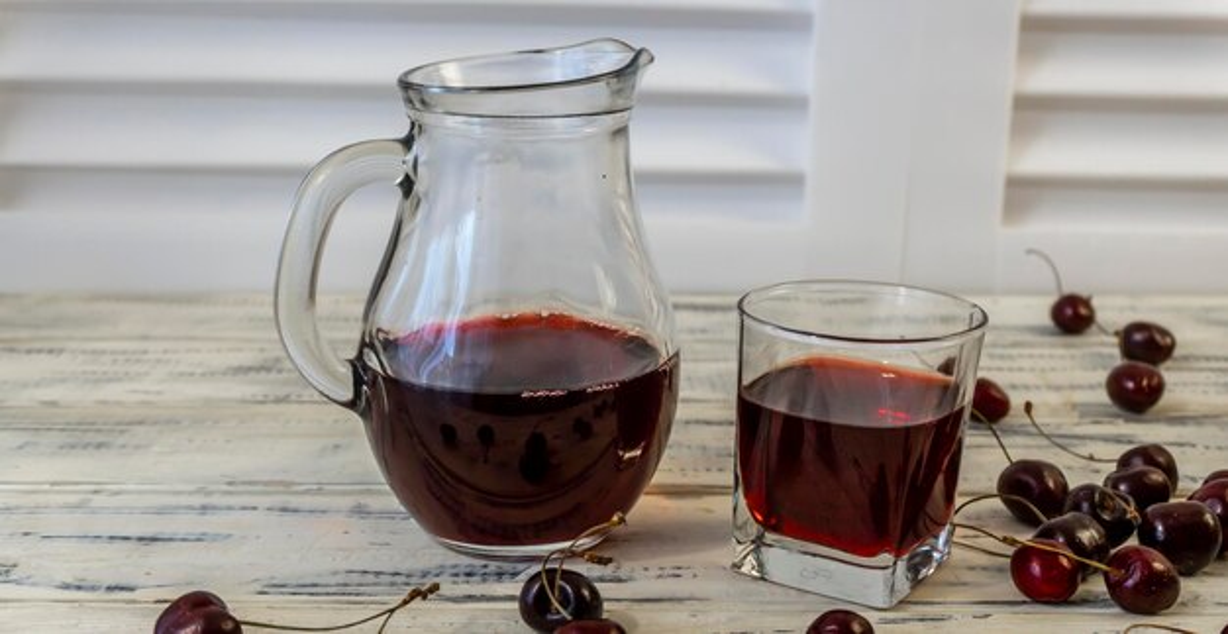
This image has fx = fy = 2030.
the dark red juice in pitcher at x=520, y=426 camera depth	646 millimeters
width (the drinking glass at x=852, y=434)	72 millimeters
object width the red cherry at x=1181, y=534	27 millimeters
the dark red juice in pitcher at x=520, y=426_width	98 millimeters
